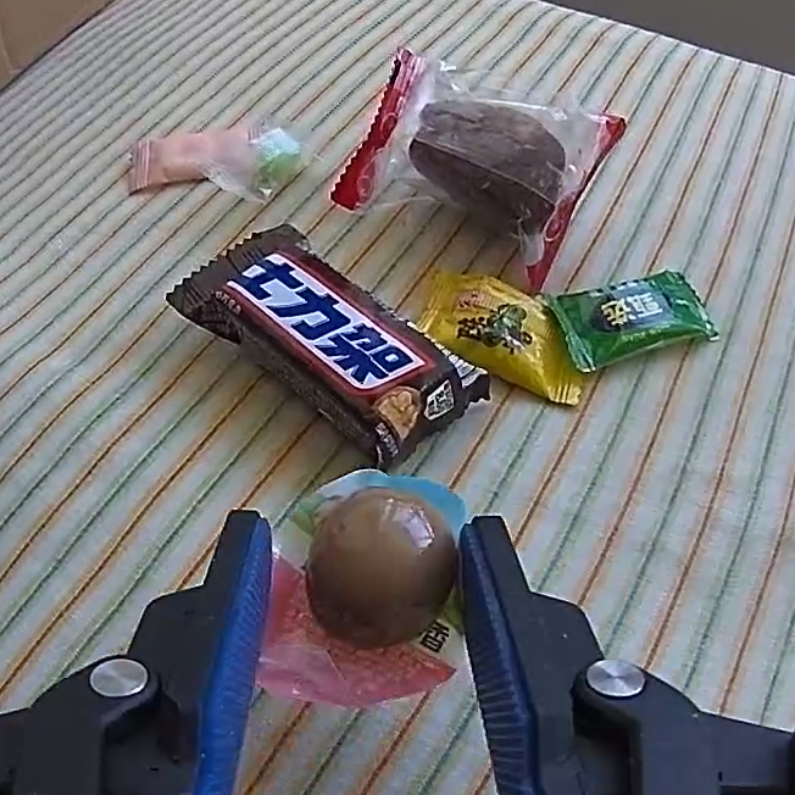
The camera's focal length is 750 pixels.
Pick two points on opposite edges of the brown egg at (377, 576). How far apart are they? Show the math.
Real size ~ 2.6 cm
Edges: (355, 644), (405, 493)
Size in pixels = sqrt((405 - 355)**2 + (644 - 493)**2) = 159 px
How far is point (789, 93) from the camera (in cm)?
25.5
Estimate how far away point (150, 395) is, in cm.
18.8
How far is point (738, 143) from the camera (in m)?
0.237
